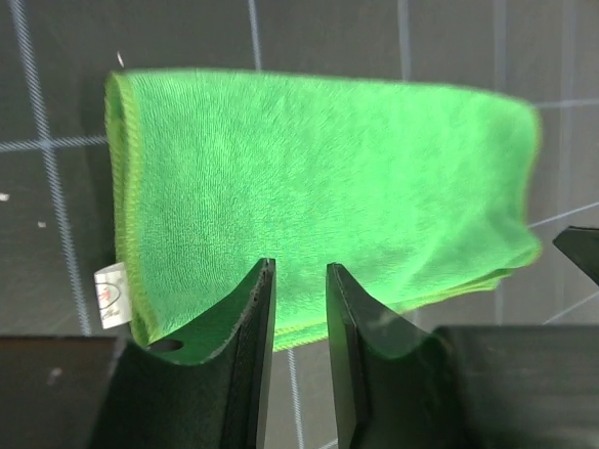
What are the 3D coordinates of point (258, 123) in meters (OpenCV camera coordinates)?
(-0.020, -0.050, 0.198)

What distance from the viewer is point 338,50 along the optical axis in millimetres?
238

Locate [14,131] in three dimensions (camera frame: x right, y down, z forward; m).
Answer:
(-0.117, -0.038, 0.166)

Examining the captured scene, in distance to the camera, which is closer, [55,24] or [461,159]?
[55,24]

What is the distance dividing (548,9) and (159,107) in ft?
1.155

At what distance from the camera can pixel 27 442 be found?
29mm

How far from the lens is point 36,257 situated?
0.176 meters

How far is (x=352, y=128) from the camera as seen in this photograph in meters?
0.228

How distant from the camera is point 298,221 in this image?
22.3 centimetres

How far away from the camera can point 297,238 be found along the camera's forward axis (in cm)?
22.4

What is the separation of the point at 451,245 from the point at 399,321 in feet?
0.724

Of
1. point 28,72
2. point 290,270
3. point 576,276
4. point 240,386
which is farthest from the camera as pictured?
point 576,276

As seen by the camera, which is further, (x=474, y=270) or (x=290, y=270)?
(x=474, y=270)

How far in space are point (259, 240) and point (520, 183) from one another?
0.743ft

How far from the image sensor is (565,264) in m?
0.412

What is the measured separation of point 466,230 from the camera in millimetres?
296

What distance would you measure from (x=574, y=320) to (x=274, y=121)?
42.9cm

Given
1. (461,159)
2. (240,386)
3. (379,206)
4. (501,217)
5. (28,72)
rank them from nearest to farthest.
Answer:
(240,386) < (28,72) < (379,206) < (461,159) < (501,217)

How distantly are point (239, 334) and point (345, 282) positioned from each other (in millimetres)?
44

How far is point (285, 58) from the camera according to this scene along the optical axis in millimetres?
222

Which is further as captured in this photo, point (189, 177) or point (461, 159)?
point (461, 159)

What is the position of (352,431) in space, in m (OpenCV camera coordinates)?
(0.009, 0.036, 0.069)
